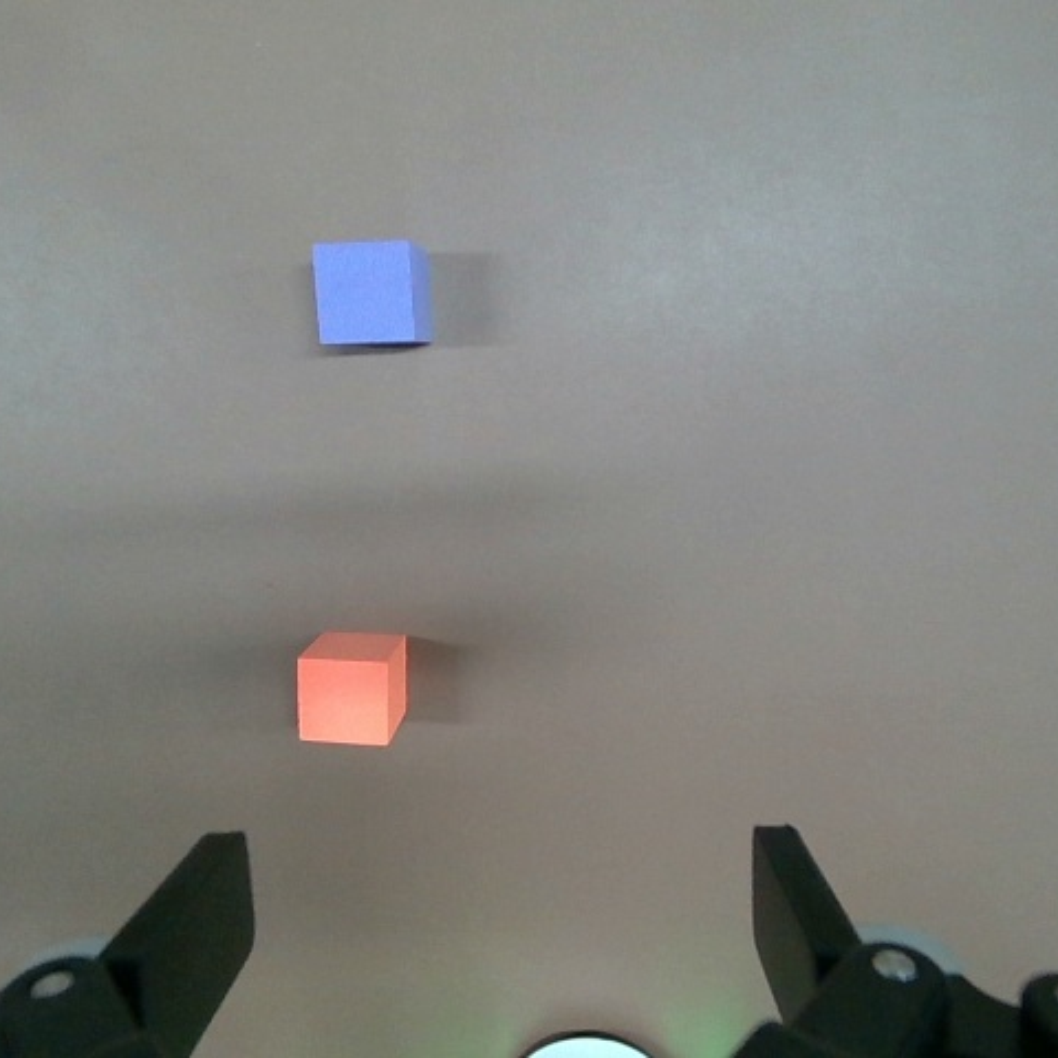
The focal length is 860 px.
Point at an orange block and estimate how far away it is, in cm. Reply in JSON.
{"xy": [349, 671], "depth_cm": 57.3}
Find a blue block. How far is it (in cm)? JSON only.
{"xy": [369, 285], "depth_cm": 52.1}
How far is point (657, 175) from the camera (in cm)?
55.6
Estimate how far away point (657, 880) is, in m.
0.661
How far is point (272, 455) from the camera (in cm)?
60.5
